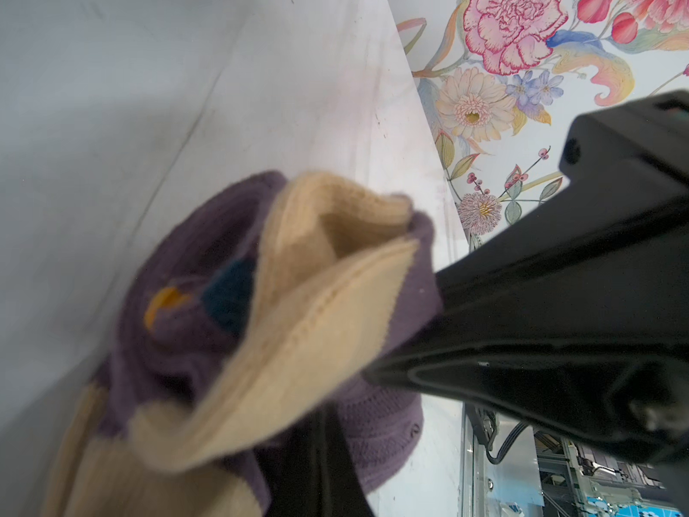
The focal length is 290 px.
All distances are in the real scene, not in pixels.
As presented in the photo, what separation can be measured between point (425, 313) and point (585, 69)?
61.3 centimetres

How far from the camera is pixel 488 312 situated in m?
0.071

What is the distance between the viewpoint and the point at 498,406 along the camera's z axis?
0.088 m

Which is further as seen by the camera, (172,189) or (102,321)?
(172,189)

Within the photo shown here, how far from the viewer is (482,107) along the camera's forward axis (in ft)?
1.777

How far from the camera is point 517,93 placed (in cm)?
51.9

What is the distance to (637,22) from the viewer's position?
0.445 m

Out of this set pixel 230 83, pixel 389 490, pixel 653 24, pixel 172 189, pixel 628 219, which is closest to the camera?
pixel 628 219

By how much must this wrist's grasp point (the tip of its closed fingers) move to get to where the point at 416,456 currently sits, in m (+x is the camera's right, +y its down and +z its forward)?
(0.056, 0.074, 0.106)

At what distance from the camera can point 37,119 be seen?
0.063 m

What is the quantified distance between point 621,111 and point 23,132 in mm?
156

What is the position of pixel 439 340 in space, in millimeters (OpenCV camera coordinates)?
(23, 18, 73)

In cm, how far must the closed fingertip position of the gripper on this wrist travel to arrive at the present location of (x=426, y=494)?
16.0

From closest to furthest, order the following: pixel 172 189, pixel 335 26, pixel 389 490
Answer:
pixel 172 189, pixel 389 490, pixel 335 26

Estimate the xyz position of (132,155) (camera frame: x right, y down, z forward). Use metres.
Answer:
(-0.063, -0.029, 0.080)

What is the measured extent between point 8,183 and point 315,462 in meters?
0.090

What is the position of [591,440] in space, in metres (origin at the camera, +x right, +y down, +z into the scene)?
(0.064, 0.045, 0.084)

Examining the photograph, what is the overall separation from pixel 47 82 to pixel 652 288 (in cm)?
14.0

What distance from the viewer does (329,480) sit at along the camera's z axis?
0.211 feet

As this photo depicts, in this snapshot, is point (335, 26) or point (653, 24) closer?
point (335, 26)

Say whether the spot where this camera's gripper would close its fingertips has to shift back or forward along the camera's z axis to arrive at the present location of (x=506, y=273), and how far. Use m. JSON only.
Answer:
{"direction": "back", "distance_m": 0.021}

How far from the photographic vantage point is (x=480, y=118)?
1.809ft

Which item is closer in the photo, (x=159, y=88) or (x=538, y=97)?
(x=159, y=88)

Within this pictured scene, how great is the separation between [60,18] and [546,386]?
16.7cm

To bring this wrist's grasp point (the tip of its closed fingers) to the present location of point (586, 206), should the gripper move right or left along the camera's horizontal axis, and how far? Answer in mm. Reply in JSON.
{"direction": "right", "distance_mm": 65}

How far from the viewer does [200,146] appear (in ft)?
0.335

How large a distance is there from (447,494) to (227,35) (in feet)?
1.032
